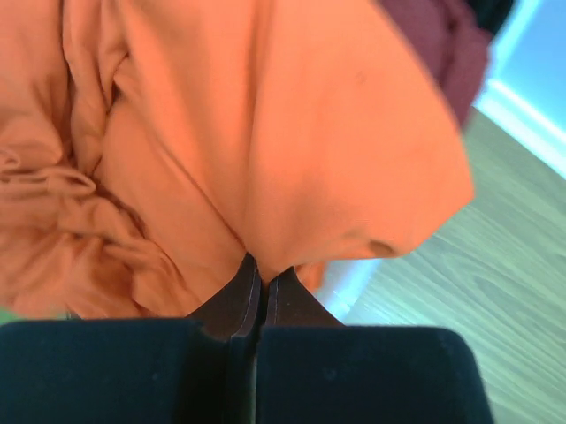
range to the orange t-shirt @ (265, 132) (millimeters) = 135
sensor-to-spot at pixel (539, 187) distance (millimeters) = 345
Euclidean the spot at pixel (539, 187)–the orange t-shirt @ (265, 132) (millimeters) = 337
